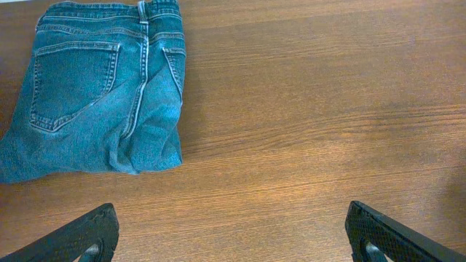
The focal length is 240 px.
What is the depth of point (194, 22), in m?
0.485
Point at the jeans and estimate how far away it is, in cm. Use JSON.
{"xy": [96, 116], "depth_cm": 30.6}
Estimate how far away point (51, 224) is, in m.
0.326
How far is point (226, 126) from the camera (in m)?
0.385
